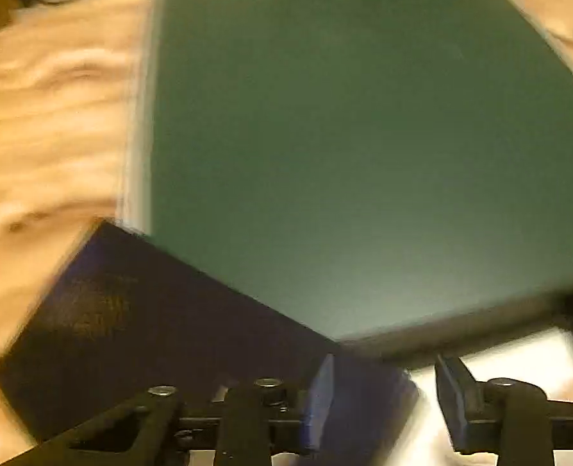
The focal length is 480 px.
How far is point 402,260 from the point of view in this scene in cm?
38.3

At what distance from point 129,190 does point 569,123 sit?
18.80 inches

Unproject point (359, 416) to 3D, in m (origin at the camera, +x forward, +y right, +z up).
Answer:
(0.259, 0.039, -0.105)

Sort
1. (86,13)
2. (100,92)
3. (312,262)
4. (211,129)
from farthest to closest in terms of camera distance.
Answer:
(86,13), (100,92), (211,129), (312,262)

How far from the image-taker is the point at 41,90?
56.1 cm

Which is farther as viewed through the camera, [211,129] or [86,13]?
[86,13]

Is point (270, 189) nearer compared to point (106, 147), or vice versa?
point (270, 189)

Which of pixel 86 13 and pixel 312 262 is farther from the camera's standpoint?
pixel 86 13

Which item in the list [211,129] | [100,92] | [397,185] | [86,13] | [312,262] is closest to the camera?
[312,262]

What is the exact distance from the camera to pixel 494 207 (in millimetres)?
408

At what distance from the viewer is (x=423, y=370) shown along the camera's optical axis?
0.326m

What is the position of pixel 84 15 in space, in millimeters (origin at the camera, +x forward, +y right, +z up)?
(665, -338, 340)

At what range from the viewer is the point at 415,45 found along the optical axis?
1.810 feet

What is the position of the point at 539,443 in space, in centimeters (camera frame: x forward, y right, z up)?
(6.8, 4.2, -3.6)

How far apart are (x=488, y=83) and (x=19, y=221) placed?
21.27 inches

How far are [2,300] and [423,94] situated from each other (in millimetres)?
481

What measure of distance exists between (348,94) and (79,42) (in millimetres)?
413

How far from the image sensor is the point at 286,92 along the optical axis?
50.3cm

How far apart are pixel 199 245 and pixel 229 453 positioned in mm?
332

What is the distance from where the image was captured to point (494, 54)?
1.779 feet

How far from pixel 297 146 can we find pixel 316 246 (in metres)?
0.114

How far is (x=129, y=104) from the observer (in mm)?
526

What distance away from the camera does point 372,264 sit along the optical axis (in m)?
0.383
